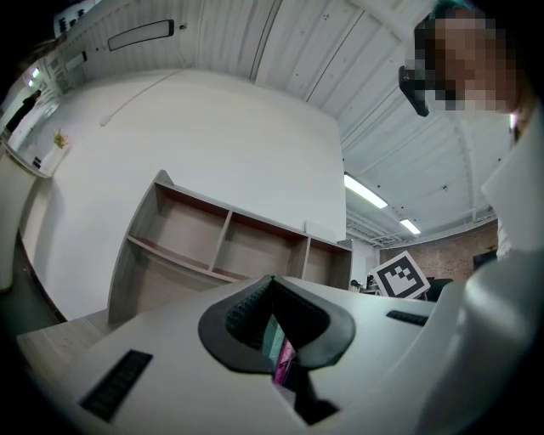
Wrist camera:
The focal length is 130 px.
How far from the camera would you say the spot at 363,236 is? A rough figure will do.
~4.17 m
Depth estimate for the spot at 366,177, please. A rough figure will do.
~2.04 m
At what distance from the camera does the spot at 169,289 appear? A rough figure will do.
~0.38 m
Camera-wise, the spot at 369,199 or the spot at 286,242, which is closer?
the spot at 286,242
